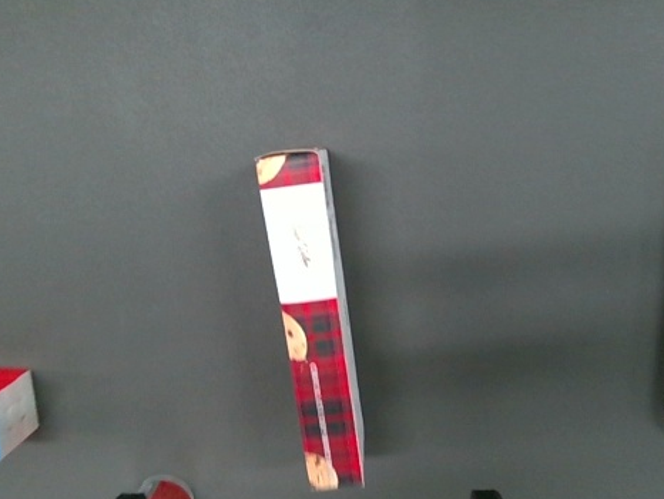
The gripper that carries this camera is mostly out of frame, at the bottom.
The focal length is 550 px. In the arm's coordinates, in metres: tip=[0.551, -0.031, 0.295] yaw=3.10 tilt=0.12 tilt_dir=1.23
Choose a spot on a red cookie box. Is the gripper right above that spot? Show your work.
Red cookie box: at (312, 325)
Where the gripper would land: (335, 312)
Error right in the picture ~ -0.016 m
Error up in the picture ~ -0.009 m
Picture right, in the arm's axes = (cos(yaw), sin(yaw)) = (cos(3.10), sin(3.10)) = (-0.999, 0.042)
Picture up, in the arm's axes = (-sin(yaw), cos(yaw)) = (-0.042, -0.999)
Move = error right * picture right + error up * picture up = -0.016 * (-0.999, 0.042) + (-0.009) * (-0.042, -0.999) = (0.016, 0.008) m
Goal = tip + move = (0.551, -0.031) + (0.016, 0.008) = (0.567, -0.023) m
Length of the move = sqrt(0.016**2 + 0.008**2) = 0.018 m
Lined up (within 0.02 m)? 0.018 < 0.02, so yes
